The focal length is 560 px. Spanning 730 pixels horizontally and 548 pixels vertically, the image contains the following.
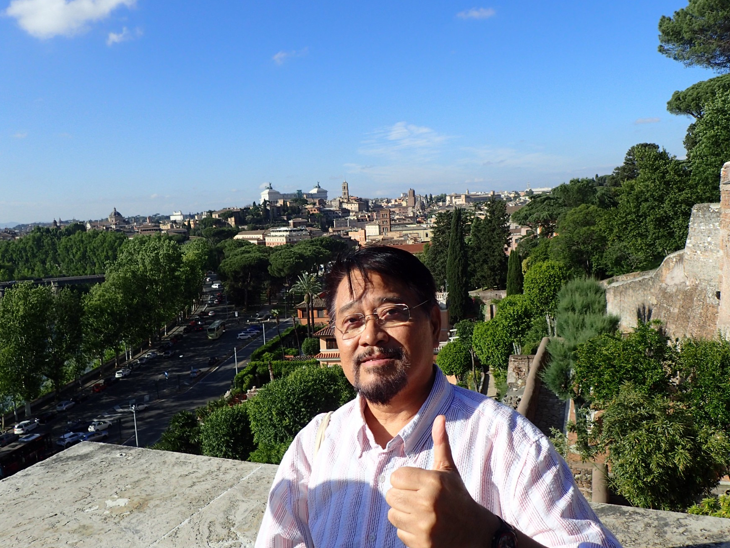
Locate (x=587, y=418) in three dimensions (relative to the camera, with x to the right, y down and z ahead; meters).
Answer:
(3.35, 2.17, 8.40)

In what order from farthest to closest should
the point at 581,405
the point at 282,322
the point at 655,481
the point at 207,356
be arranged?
the point at 282,322 → the point at 207,356 → the point at 581,405 → the point at 655,481

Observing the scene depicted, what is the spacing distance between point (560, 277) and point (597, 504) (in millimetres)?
15340

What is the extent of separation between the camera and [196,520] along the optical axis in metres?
1.65

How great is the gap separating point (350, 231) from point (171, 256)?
46846 mm

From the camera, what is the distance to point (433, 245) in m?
33.0

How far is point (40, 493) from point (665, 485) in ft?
18.1

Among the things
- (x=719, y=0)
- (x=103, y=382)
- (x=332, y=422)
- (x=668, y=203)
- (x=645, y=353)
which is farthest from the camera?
(x=103, y=382)

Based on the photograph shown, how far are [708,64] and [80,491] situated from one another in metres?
14.8

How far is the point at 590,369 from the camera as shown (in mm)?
7511

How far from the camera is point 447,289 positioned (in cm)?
2545

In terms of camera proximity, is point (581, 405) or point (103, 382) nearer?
point (581, 405)

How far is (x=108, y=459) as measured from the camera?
2.17 metres

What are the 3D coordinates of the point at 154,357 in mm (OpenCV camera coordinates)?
(-10440, 4146, 27724)

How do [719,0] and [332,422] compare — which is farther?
[719,0]

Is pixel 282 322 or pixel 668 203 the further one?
pixel 282 322

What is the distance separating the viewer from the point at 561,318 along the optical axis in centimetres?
1131

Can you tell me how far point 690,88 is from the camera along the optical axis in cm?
1583

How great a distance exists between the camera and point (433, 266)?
31568 mm

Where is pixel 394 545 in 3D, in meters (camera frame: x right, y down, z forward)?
(0.06, 0.51, 1.04)

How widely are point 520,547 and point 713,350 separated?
260 inches

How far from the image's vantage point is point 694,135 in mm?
14725

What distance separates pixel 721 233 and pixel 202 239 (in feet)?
150
